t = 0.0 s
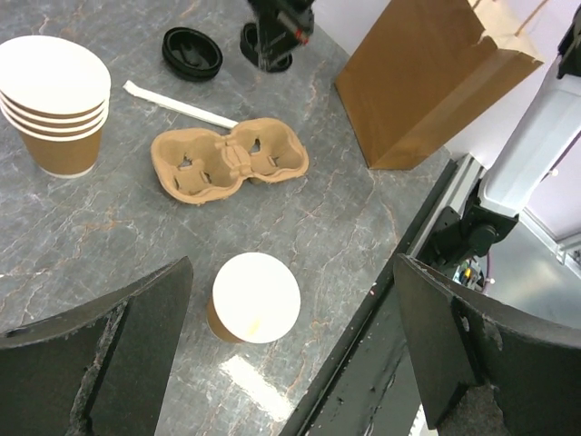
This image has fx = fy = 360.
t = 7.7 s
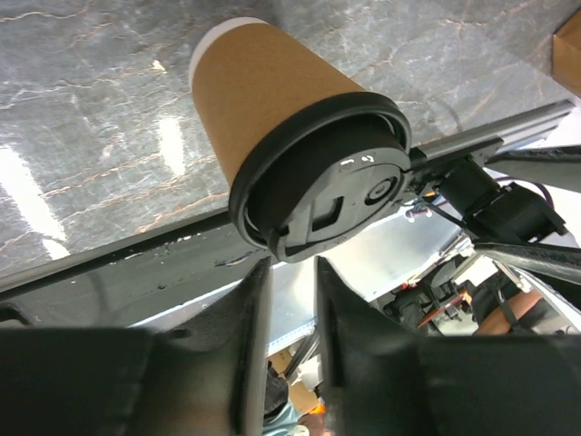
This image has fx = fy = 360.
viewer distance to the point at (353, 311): 90 millimeters
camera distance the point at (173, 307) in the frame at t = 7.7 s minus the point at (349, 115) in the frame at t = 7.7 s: 254 millimeters
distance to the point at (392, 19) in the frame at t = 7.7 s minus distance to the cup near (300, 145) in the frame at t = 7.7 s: 112 millimeters
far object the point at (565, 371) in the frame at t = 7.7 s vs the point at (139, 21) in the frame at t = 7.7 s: the point at (139, 21) in the frame at t = 7.7 s
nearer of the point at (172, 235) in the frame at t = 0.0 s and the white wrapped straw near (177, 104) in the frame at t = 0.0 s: the point at (172, 235) in the frame at t = 0.0 s
